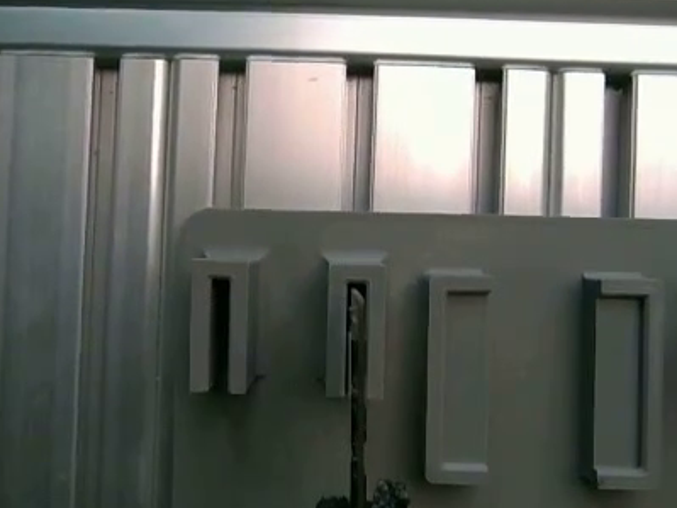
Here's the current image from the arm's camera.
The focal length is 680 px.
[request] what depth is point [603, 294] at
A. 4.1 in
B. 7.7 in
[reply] B.
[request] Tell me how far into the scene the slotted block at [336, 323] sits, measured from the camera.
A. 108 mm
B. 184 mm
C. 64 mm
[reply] B.
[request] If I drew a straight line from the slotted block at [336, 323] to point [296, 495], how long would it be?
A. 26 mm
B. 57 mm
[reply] B.
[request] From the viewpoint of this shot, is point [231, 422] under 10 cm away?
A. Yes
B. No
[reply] B.
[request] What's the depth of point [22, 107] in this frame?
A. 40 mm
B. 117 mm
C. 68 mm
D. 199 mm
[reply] D.
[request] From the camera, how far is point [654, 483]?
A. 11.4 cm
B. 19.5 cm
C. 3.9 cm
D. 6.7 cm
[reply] B.
